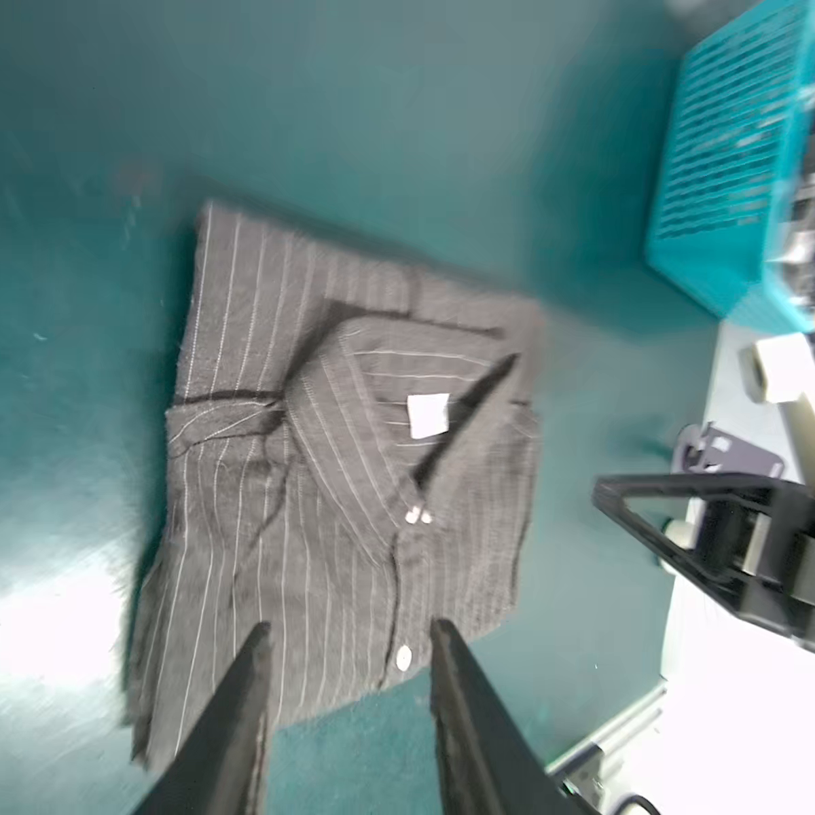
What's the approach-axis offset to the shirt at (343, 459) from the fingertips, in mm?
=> 129 mm
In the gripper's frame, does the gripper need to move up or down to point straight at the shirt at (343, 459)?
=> down
